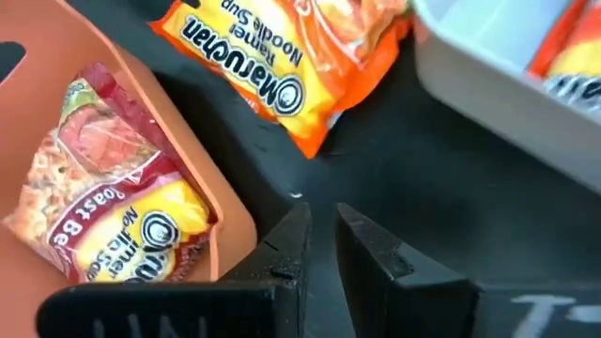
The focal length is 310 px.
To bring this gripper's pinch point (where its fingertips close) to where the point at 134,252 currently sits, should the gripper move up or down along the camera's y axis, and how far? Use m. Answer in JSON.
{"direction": "down", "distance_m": 0.026}

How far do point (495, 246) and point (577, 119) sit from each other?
3.27 inches

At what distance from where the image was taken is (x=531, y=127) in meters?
0.130

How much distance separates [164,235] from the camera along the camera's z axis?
161 millimetres

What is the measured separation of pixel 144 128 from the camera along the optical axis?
0.542 ft

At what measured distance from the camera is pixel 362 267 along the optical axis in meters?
0.076

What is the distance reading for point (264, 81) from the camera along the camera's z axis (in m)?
0.170

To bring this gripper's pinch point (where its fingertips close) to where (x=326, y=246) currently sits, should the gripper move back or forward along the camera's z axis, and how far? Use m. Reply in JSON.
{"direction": "forward", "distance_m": 0.078}

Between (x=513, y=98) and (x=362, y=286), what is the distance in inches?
3.80

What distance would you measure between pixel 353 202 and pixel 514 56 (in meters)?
0.116

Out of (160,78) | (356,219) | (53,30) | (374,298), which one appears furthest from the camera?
(160,78)

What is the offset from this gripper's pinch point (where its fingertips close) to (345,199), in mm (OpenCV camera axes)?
(18, 0, 77)

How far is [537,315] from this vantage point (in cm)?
3.6

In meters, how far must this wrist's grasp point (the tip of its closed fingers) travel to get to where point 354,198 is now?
0.079

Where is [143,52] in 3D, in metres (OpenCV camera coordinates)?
(-0.118, -0.088, 0.232)

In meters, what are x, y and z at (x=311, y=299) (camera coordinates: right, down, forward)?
(0.008, 0.080, 0.188)

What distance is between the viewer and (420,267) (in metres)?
0.064

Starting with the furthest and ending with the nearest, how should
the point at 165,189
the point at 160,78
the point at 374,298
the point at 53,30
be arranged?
1. the point at 160,78
2. the point at 53,30
3. the point at 165,189
4. the point at 374,298

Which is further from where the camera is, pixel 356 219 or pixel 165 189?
pixel 165 189

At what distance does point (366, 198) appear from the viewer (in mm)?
182

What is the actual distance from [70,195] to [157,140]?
0.056 metres

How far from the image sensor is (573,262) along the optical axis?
15.4 cm

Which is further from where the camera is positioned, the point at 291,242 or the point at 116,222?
the point at 116,222

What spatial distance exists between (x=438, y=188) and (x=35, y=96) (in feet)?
0.862

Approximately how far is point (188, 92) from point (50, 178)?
9.8 cm

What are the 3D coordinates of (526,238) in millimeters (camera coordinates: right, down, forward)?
(120, 37, 160)
